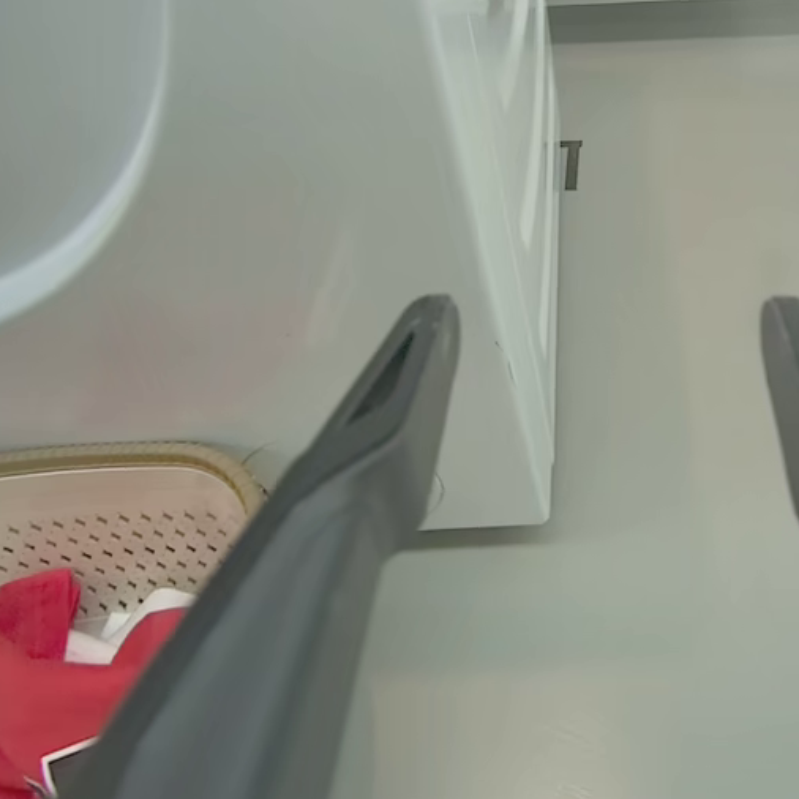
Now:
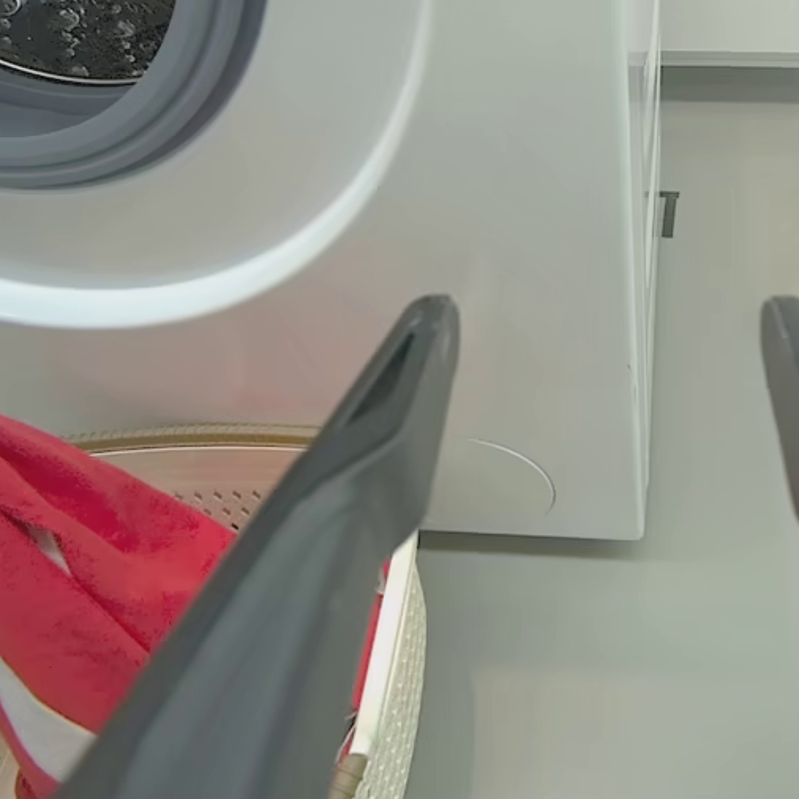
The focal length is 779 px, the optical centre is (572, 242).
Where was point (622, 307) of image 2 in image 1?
[477, 276]
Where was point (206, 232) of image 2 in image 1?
out of view
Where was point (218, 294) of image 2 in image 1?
[5, 300]
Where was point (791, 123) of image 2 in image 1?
[699, 61]
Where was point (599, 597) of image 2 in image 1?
[507, 587]
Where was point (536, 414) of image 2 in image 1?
hidden
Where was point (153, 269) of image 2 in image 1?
out of view
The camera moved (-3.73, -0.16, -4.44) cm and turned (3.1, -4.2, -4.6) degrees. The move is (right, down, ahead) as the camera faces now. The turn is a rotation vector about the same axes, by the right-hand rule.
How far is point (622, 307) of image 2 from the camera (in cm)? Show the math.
Match in image 1: (477, 276)
Lens distortion: small
Without the rotation = (477, 276) rotated by (-3.1, 4.2, 4.6) degrees = (530, 313)
Shift in x = 530 - 622 = -92 px
Pixels from centre = 530 - 572 = -42 px
Depth = (focal length * move right - pixels from centre * move ahead) / shift = (779 * (-3.73) - (-42) * (-4.44)) / (-92) = (-2905.67 - 186.48) / (-92) = -3092.15 / (-92) = 33.6 cm
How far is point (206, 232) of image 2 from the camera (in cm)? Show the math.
Match in image 1: out of view, so can't triangulate
Estimated depth ~ 34.8 cm
